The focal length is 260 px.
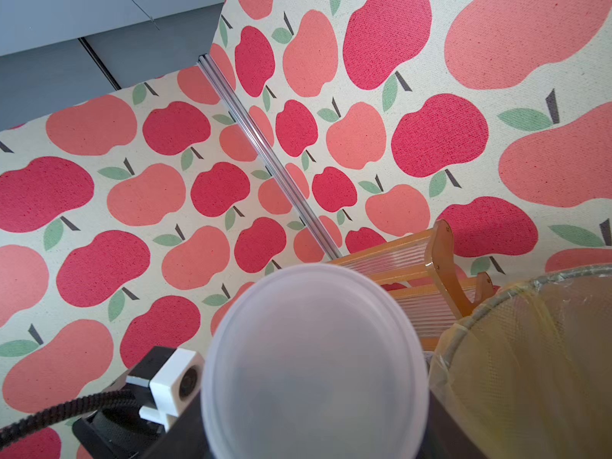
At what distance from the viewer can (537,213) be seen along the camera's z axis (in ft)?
1.448

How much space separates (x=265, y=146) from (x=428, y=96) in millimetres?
558

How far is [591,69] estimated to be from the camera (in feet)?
1.039

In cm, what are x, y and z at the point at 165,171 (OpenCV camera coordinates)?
(-40.3, -15.6, 74.2)

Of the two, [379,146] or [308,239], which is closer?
[379,146]

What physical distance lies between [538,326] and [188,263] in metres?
0.747

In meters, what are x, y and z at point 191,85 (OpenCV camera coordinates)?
(-0.365, -0.431, 0.817)

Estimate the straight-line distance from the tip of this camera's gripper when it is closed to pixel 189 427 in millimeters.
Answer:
44

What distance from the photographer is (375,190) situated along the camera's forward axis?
670 mm

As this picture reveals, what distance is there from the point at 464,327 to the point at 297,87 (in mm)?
629

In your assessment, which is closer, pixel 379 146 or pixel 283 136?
pixel 379 146

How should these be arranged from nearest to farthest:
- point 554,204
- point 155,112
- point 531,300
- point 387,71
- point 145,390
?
point 145,390 → point 531,300 → point 554,204 → point 387,71 → point 155,112

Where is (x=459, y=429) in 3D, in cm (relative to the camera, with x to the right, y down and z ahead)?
(3.7, 4.5, 6.2)

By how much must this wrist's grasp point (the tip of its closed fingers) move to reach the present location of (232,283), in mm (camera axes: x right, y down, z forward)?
(-226, 105, 698)

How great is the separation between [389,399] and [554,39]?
484 millimetres

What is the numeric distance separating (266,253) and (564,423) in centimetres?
72.4

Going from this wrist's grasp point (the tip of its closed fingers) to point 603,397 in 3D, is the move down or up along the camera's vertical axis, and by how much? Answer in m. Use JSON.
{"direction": "down", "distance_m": 0.109}

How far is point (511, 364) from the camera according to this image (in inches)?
10.49

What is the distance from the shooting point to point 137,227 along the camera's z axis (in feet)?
2.266

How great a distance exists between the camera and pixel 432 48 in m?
0.420

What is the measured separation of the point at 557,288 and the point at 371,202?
1.563ft

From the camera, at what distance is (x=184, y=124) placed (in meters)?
0.787

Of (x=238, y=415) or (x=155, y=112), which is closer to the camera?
(x=238, y=415)

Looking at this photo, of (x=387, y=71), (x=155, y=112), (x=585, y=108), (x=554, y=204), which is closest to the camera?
(x=585, y=108)

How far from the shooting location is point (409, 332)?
7.2cm

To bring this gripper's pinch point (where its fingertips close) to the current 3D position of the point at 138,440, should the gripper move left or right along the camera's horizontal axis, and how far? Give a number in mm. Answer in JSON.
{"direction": "left", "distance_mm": 140}

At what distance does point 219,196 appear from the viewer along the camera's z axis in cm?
81.1
